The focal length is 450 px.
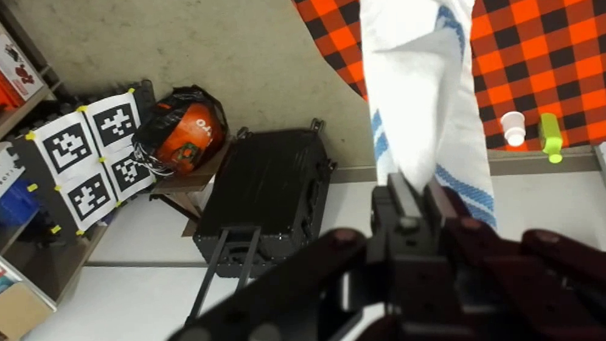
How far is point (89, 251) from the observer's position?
2370 mm

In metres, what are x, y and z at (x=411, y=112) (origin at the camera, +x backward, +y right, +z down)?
(-0.153, 0.038, -0.020)

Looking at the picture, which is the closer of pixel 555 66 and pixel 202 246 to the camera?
pixel 555 66

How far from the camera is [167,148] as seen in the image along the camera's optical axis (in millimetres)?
2006

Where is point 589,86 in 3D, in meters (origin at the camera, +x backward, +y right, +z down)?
(-0.846, 0.565, -0.166)

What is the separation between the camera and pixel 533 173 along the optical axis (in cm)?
208.9

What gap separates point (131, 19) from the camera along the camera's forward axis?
5.994ft

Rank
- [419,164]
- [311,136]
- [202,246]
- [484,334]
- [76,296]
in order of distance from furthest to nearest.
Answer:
1. [76,296]
2. [311,136]
3. [202,246]
4. [419,164]
5. [484,334]

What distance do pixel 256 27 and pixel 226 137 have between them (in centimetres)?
62.7

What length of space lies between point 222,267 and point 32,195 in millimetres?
986

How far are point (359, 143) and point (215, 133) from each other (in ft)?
2.21

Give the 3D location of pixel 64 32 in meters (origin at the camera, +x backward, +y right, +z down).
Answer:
(-1.948, -1.015, -0.591)

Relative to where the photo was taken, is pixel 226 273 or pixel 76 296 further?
pixel 76 296

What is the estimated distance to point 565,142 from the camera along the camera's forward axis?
950 mm

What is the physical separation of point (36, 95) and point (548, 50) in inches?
83.01

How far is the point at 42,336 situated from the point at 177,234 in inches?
29.01

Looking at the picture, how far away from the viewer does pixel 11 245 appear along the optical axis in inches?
90.37

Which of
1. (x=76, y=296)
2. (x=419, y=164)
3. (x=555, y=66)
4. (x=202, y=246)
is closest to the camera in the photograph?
(x=419, y=164)

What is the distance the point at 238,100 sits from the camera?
6.663 feet

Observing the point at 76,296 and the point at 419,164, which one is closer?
the point at 419,164

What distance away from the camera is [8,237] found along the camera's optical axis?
82.03 inches

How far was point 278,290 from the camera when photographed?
0.329 feet

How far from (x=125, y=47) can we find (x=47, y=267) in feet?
3.97
